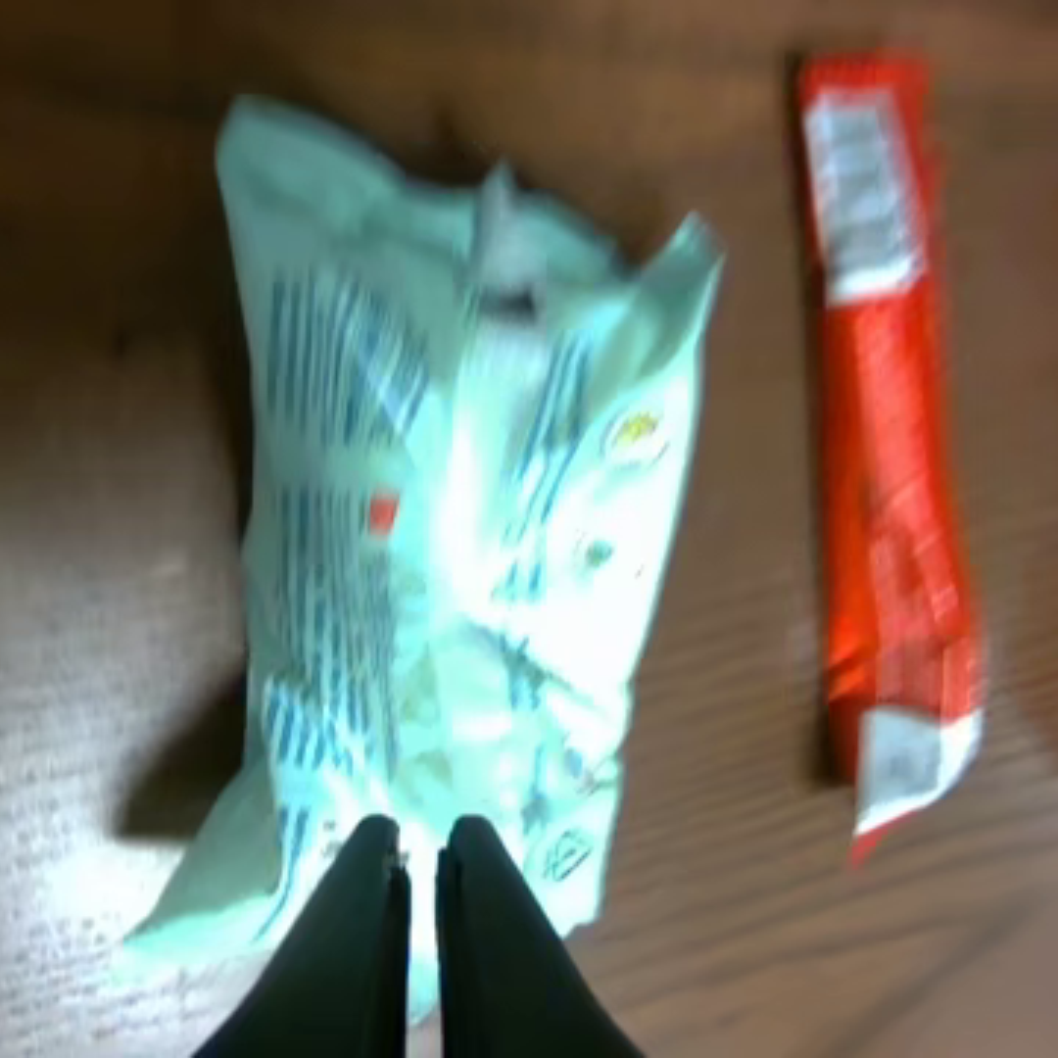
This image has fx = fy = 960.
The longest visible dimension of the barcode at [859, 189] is 3.5 centimetres.
